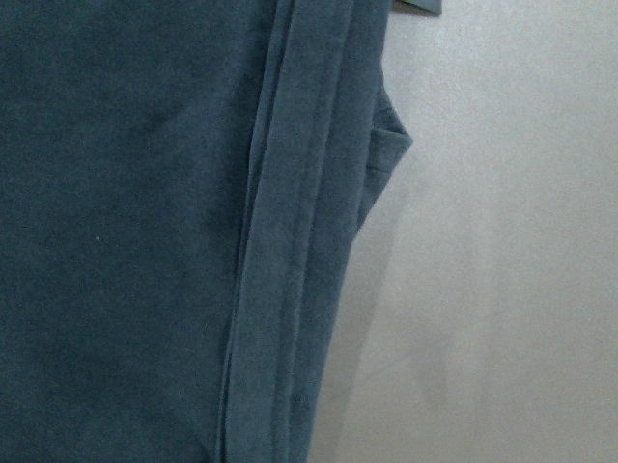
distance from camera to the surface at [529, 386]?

Approx. 7.3 inches.

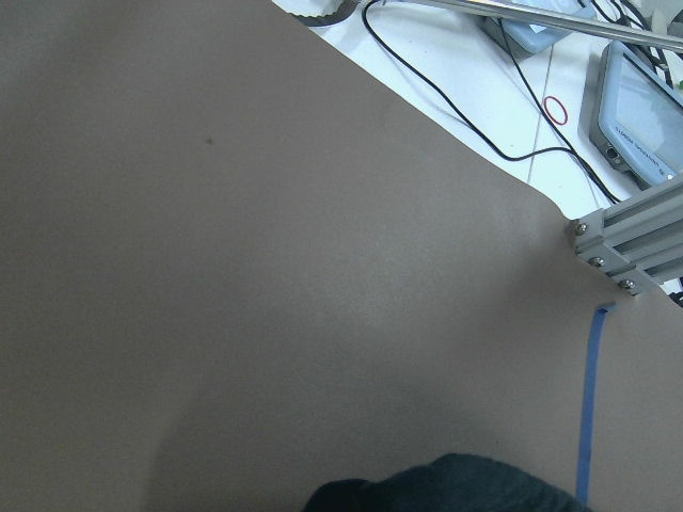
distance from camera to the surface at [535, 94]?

Approx. 24.3 inches.

